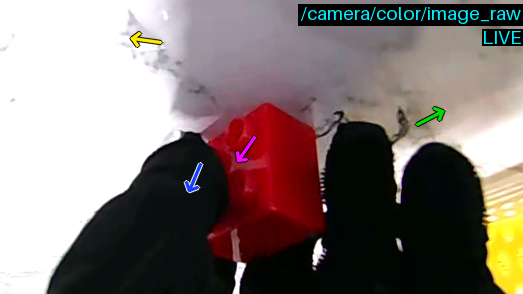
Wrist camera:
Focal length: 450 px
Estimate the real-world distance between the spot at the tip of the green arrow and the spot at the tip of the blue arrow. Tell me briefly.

I'd say 3.0 inches.

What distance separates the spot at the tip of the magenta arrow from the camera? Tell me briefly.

4.4 inches.

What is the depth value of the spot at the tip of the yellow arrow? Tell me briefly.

I'd estimate 4.0 inches.

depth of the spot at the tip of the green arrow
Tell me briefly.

Looks like 4.9 inches.

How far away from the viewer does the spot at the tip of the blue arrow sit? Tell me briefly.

It's 3.2 inches away.

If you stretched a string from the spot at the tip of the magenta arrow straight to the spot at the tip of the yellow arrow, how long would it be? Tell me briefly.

They're about 1.5 inches apart.

